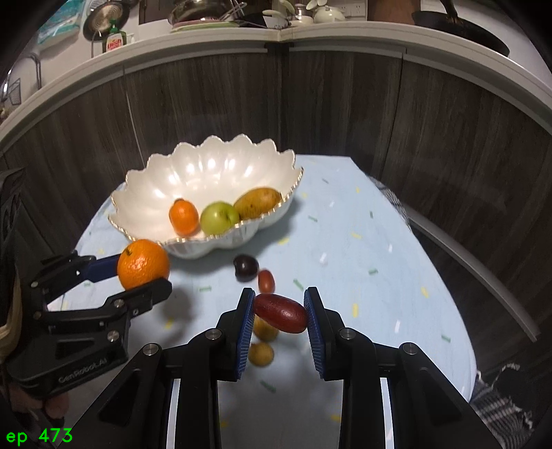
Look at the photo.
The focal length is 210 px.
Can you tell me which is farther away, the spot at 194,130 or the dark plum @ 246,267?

The spot at 194,130

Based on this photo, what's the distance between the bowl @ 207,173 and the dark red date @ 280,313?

33.3 centimetres

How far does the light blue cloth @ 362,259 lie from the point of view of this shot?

24.2 centimetres

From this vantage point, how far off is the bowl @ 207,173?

36.5 centimetres

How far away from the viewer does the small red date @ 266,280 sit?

21.2 centimetres

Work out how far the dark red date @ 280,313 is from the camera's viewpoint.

10.3 centimetres

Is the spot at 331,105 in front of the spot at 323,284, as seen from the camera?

No

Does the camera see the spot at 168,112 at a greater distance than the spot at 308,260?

Yes

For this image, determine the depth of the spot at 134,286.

12.3 centimetres

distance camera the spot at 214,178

36.4 centimetres

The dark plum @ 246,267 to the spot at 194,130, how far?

44.7 centimetres

